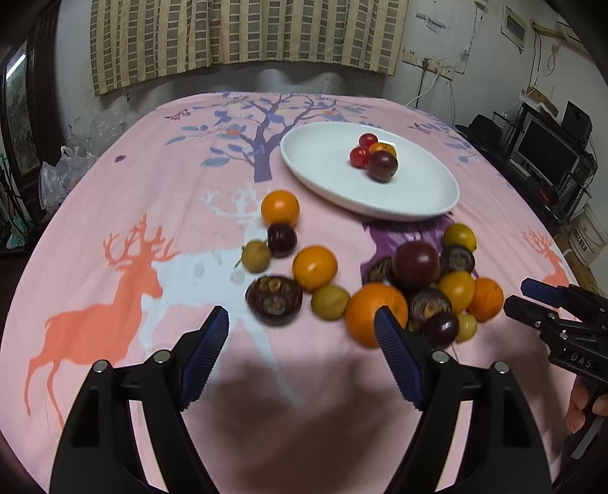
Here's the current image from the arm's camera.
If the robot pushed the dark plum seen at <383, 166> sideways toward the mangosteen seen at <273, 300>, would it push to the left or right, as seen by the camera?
left
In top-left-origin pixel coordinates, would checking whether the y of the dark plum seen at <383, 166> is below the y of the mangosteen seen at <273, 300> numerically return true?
yes
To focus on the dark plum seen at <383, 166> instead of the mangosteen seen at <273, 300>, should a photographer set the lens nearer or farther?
farther
